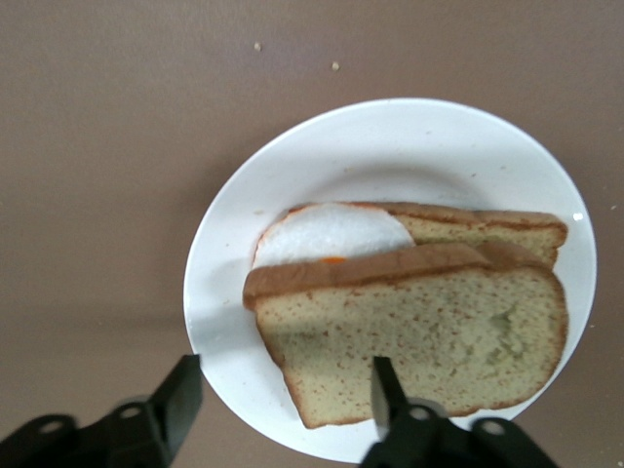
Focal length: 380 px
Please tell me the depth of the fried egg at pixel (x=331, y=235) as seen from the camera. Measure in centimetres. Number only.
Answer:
19.6
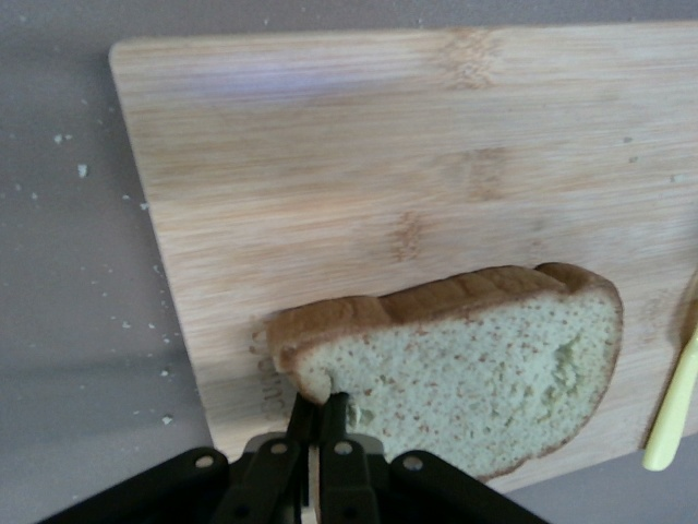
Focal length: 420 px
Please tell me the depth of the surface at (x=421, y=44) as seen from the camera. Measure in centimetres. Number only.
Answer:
12.1
